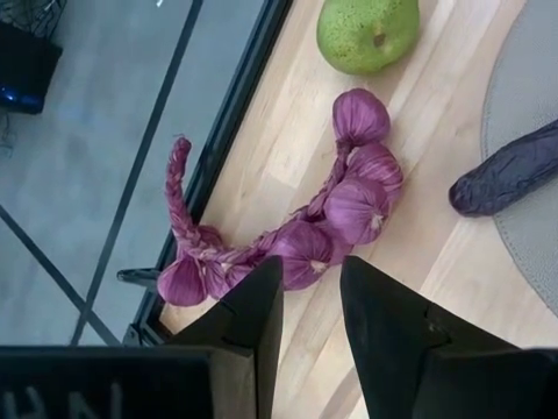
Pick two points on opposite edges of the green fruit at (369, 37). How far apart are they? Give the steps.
Physical span: about 7.9 cm
Endpoints: (317, 37), (416, 37)
Apparent span = 416 - 317 = 99 px
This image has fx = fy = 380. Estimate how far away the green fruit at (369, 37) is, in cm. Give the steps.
Depth = focal length * physical span / apparent span = 380 * 7.9 / 99 = 30.3 cm
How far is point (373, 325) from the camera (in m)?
0.079
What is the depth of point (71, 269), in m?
2.230
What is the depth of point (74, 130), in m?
2.370
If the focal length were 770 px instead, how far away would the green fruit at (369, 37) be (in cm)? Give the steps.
Depth = focal length * physical span / apparent span = 770 * 7.9 / 99 = 61.4 cm
